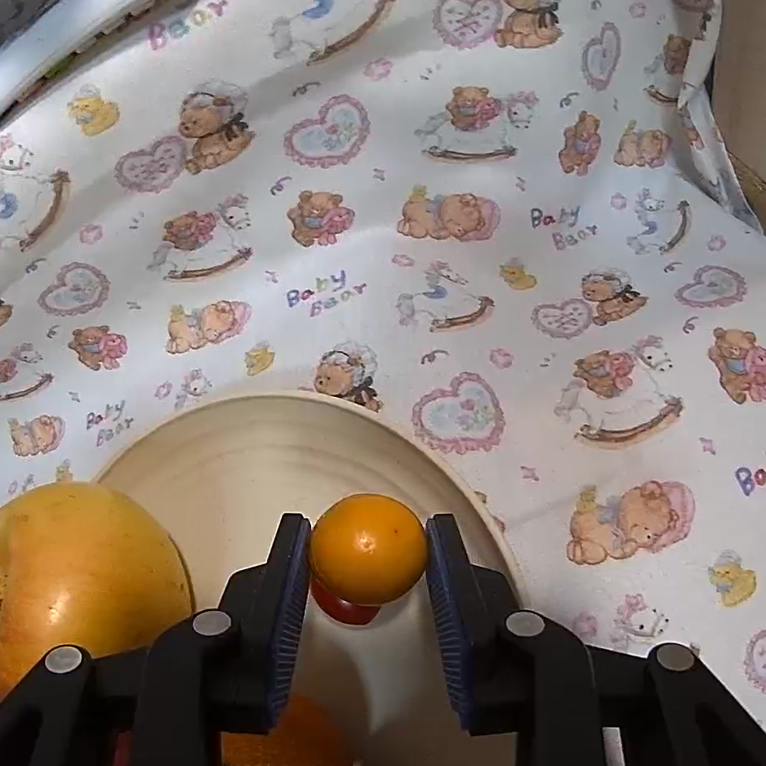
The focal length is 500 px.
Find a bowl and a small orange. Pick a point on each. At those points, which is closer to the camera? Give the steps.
Bowl: pixel (220, 469), depth ≈ 18.7 cm
Small orange: pixel (366, 546), depth ≈ 10.3 cm
Comparison: 10.3 < 18.7
Closer: small orange
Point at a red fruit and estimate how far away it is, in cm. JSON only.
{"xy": [334, 612], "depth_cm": 14.4}
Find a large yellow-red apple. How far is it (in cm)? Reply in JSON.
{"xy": [66, 564], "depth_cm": 11.6}
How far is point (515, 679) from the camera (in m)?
0.07
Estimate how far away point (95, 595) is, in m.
0.12
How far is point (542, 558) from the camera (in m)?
0.15
